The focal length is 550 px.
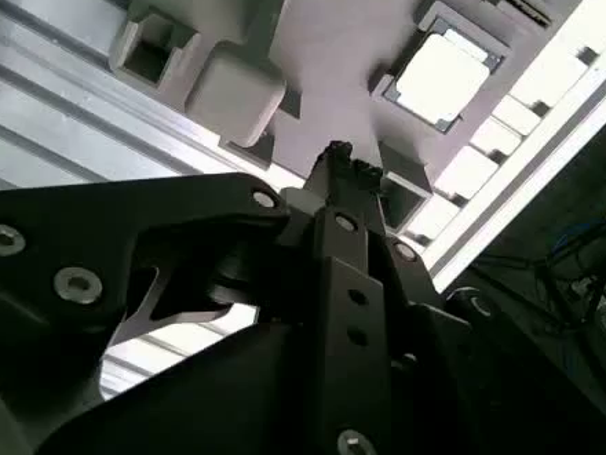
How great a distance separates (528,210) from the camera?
1367 mm

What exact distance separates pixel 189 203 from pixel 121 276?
2.6cm

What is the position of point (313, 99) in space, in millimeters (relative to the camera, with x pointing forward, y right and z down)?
(337, 6, -79)

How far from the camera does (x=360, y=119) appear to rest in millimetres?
344

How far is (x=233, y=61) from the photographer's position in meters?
0.19

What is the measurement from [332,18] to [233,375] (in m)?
0.28

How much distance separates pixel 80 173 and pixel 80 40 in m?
0.09

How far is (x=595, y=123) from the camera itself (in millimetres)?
350

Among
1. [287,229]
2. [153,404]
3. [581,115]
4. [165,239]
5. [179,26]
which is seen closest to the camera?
[153,404]

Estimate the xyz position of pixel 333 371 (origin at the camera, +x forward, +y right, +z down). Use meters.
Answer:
(0.074, 0.004, 0.019)

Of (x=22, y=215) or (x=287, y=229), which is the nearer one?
(x=22, y=215)

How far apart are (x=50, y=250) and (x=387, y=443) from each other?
0.05m

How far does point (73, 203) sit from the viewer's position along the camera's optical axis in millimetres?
87

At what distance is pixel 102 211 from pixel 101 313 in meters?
0.02

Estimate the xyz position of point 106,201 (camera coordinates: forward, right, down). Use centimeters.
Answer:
(9.2, -3.3, -0.4)

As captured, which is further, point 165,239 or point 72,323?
point 165,239

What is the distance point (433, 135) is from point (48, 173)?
26.0 cm

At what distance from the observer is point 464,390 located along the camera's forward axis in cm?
8.2

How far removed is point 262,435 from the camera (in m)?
0.07

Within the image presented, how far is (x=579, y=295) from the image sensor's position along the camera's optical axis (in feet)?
4.68

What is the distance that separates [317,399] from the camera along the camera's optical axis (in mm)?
69

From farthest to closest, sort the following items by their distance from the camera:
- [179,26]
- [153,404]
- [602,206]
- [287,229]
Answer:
[602,206]
[179,26]
[287,229]
[153,404]
